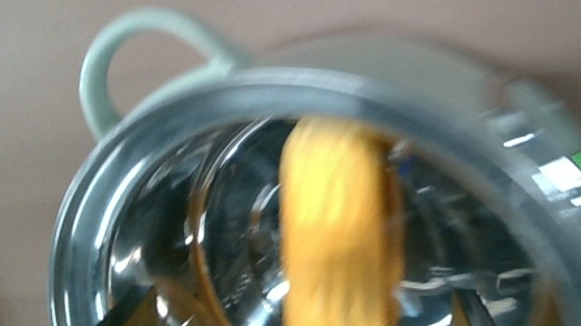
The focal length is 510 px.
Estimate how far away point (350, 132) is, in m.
0.20
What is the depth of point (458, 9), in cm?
27.4
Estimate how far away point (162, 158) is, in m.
0.21
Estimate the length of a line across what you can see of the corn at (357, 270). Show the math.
Real size ≈ 5.3 cm
Endpoints: (285, 272), (401, 270)
Size in pixels = √((401 − 285)² + (272 − 270)²) = 116 px
